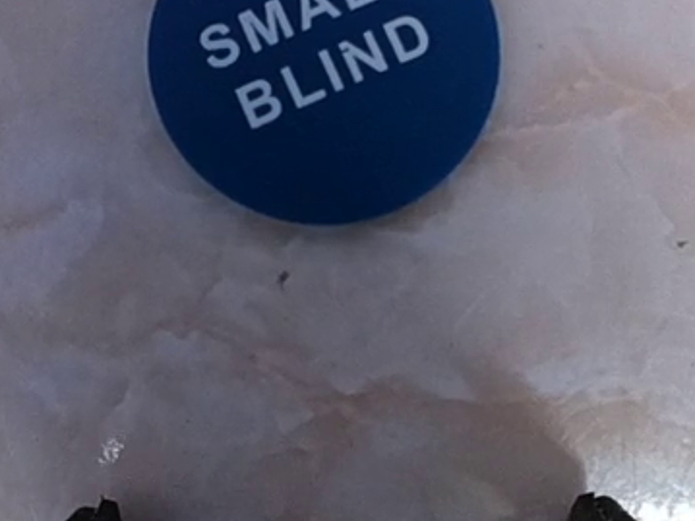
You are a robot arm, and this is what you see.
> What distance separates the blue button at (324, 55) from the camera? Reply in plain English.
Relative to the camera, the blue button at (324, 55) sits at a depth of 90 millimeters.
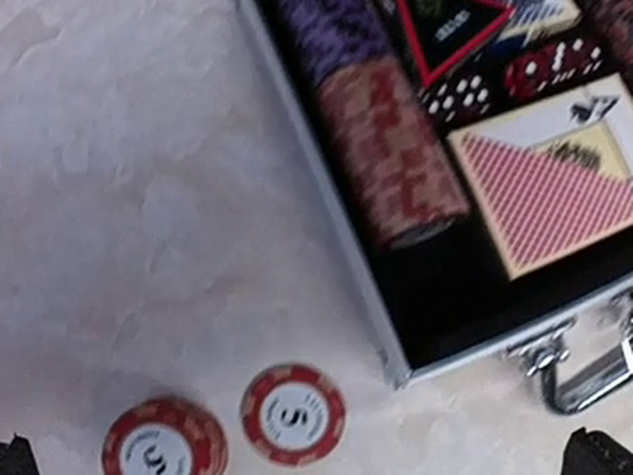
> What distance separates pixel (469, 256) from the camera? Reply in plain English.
Relative to the camera, pixel (469, 256) sits at a depth of 241 millimeters.
